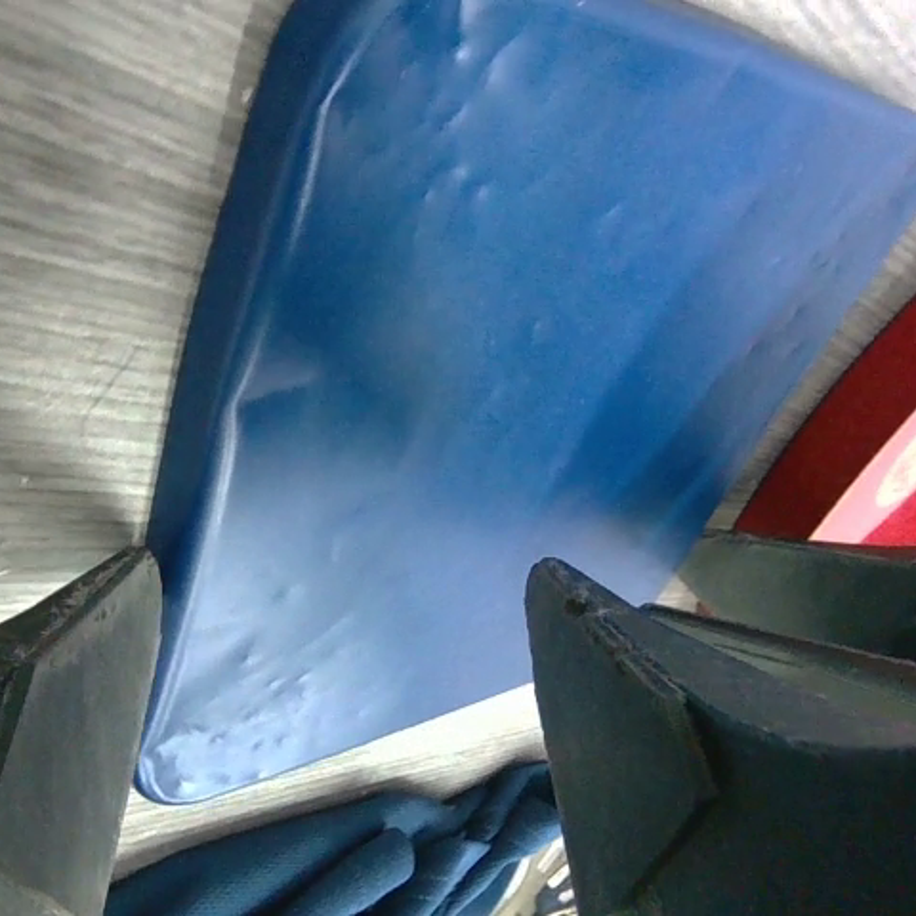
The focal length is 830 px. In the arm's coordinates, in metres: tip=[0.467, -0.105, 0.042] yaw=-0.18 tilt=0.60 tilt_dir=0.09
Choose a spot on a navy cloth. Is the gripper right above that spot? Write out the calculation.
Navy cloth: pixel (397, 853)
Where the gripper would land: (308, 523)
Offset right in the image ~ 0.019 m
Offset up in the image ~ -0.150 m
Image right, in the arm's axes = (cos(yaw), sin(yaw)) = (cos(-0.18), sin(-0.18)) = (0.984, -0.179)
Image up, in the arm's axes = (-sin(yaw), cos(yaw)) = (0.179, 0.984)
Move = offset right * image right + offset up * image up = 0.019 * (0.984, -0.179) + (-0.150) * (0.179, 0.984) = (-0.008, -0.151) m
New position = tip + move = (0.467, -0.105) + (-0.008, -0.151) = (0.459, -0.256) m
Distance to move = sqrt((-0.008)**2 + (-0.151)**2) = 0.151 m
Lined up (within 0.02 m)? 0.151 >= 0.02, so no
